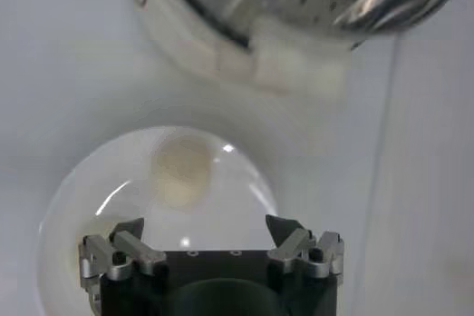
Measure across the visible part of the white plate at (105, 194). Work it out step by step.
Physical span ≈ 28.0 cm
Edge pixels: (38, 249), (257, 169)
Span in the image = √((257 − 38)² + (249 − 169)²) = 233 px
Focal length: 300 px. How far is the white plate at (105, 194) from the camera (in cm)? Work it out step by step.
Distance from the camera = focal length × physical span / span in the image = 300 × 28.0 / 233 = 36.1 cm
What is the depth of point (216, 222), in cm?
40.7
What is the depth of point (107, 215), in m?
0.365
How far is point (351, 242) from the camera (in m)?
0.481
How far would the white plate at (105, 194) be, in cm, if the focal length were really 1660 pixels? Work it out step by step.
Distance from the camera = focal length × physical span / span in the image = 1660 × 28.0 / 233 = 199.5 cm
